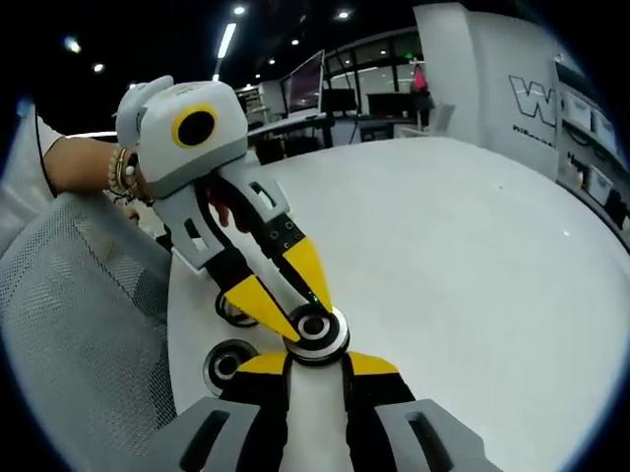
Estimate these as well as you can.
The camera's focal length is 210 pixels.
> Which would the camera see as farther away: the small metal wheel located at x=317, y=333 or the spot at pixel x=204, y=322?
The spot at pixel x=204, y=322.
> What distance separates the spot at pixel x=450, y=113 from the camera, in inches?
Approximately 53 in.
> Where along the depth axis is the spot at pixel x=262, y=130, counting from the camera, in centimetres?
Approximately 53 cm.
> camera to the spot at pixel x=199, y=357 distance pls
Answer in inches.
Approximately 5 in.
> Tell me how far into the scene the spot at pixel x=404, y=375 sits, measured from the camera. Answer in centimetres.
Approximately 11 cm.
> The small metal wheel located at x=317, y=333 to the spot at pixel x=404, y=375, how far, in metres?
Approximately 0.06 m.
